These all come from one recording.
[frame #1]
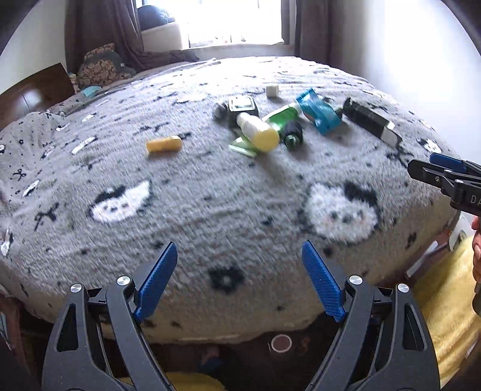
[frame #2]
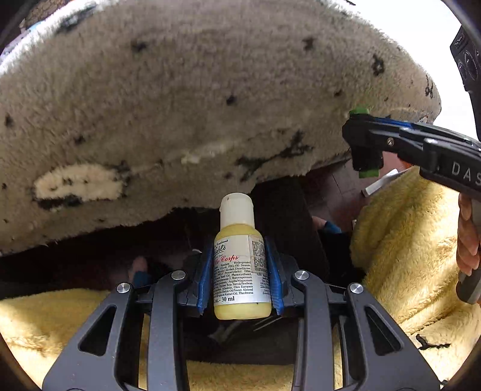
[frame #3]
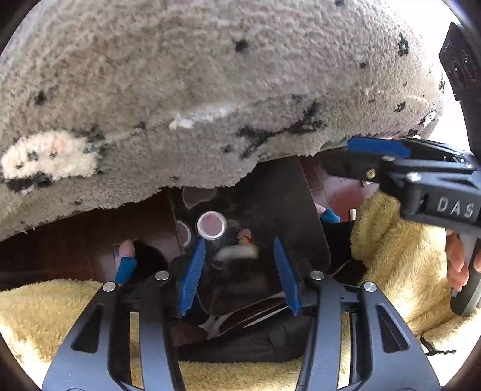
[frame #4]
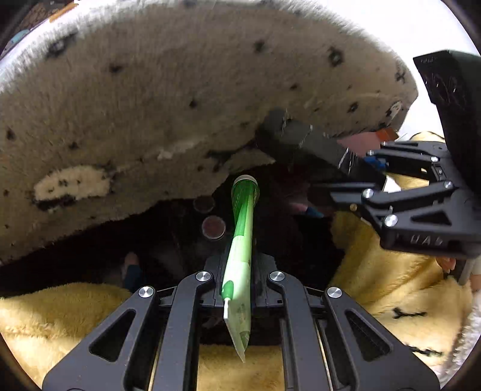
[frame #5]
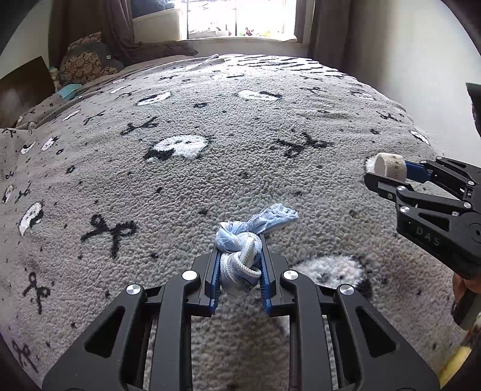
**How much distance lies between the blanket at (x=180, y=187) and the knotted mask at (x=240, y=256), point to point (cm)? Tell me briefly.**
That's roughly 13.2 cm.

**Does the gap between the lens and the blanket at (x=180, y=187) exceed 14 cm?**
yes

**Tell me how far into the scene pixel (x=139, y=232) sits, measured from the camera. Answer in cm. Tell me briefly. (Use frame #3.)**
About 38.6 cm.

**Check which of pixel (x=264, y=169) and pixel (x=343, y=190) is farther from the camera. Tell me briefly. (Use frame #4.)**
Pixel (x=264, y=169) is more distant.

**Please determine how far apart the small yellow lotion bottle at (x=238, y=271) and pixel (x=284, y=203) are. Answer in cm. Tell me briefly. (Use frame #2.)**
Just about 21.7 cm.

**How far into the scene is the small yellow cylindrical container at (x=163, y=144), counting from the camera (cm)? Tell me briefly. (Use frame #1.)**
About 24.8 cm from the camera.

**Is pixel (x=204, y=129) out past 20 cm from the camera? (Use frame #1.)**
yes

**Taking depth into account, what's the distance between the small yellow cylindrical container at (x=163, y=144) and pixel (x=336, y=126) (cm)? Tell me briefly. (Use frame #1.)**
Around 28.8 cm.

